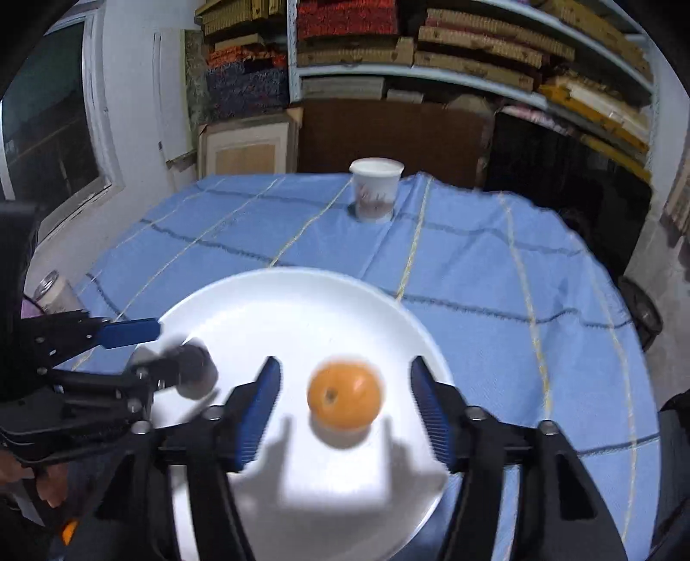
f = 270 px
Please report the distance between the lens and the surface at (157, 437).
roughly 2.4 in
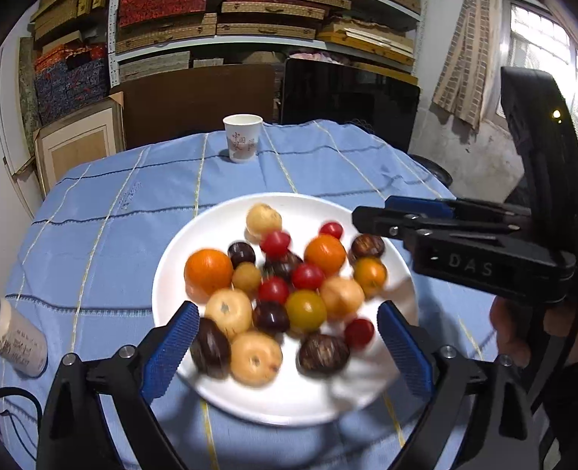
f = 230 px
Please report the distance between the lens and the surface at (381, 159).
roughly 19.6 in
